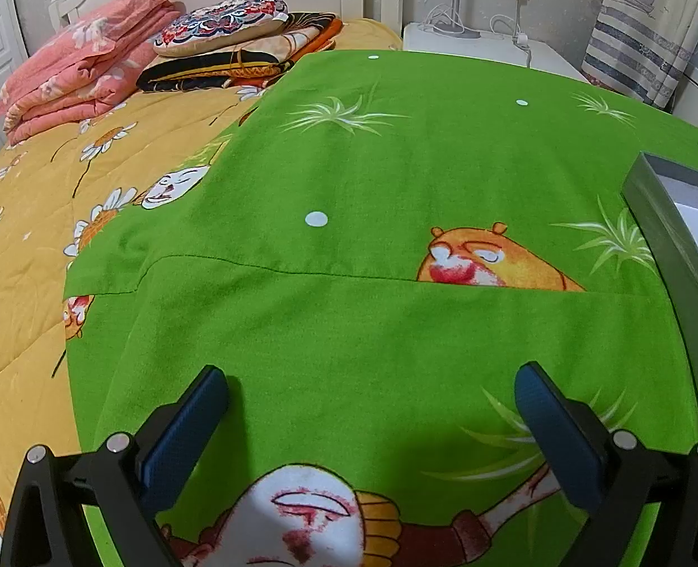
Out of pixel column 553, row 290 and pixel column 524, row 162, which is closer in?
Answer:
Pixel column 553, row 290.
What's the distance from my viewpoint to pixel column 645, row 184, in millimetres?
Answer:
133 mm.
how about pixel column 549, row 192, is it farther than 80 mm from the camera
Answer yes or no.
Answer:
Yes.
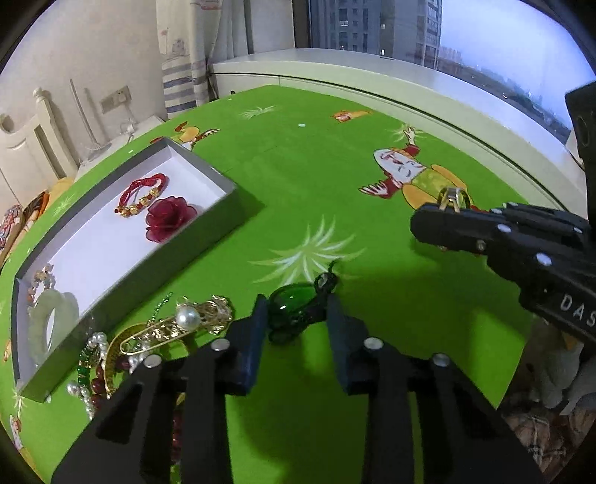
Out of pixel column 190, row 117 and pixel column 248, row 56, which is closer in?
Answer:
Pixel column 190, row 117.
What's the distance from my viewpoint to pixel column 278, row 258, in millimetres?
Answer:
151 mm.
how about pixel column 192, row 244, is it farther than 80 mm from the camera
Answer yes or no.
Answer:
Yes.
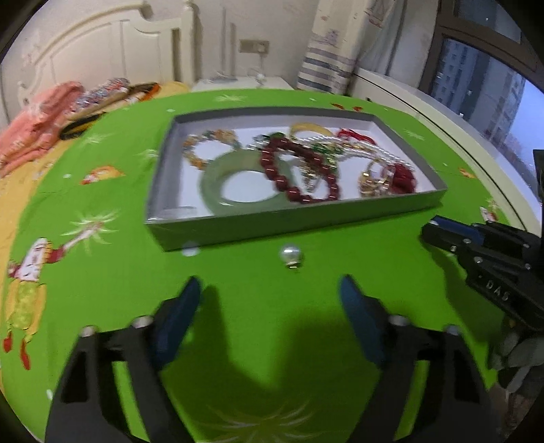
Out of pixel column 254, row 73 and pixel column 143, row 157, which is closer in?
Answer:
Pixel column 143, row 157.
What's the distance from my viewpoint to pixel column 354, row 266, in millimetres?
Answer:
145 mm.
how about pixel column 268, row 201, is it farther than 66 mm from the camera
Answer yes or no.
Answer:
Yes.
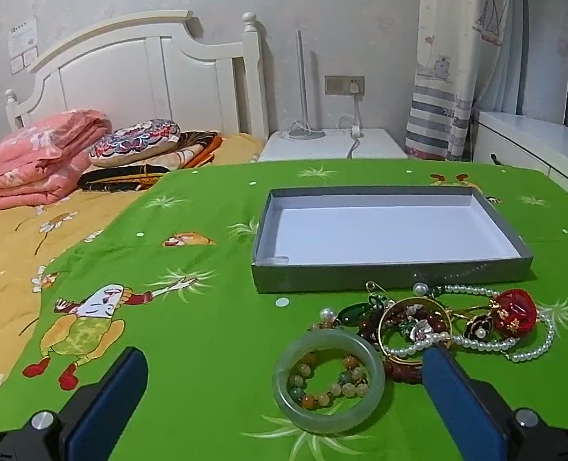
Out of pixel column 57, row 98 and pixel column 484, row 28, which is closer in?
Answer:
Pixel column 484, row 28.
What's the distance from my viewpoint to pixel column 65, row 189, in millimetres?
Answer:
1121 mm.
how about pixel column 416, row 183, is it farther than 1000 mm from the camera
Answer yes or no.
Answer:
No.
